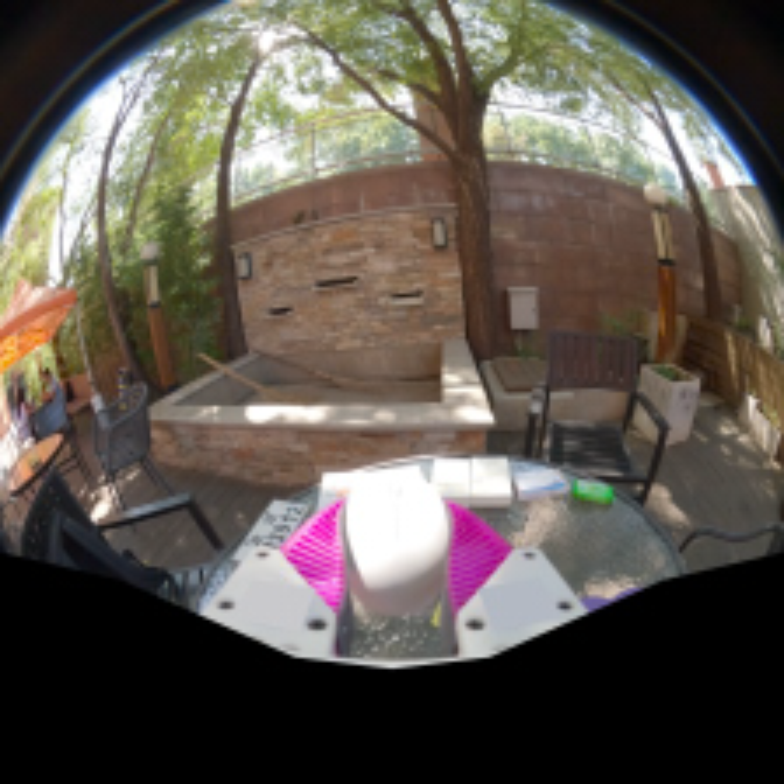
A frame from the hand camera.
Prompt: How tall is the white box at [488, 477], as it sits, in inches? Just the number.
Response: 1.0

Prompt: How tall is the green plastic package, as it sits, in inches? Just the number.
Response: 0.7

